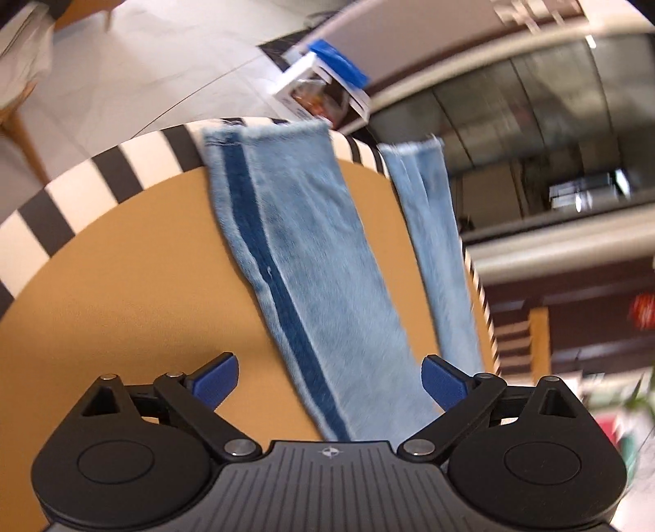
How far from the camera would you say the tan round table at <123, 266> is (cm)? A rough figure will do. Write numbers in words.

thirteen centimetres

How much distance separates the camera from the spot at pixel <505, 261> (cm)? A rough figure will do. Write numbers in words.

two hundred centimetres

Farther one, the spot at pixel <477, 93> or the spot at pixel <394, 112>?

the spot at pixel <394, 112>

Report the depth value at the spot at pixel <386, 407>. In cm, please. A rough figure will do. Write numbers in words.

twenty-five centimetres

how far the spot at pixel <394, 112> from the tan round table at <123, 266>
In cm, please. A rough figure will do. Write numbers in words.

one hundred eighty-five centimetres

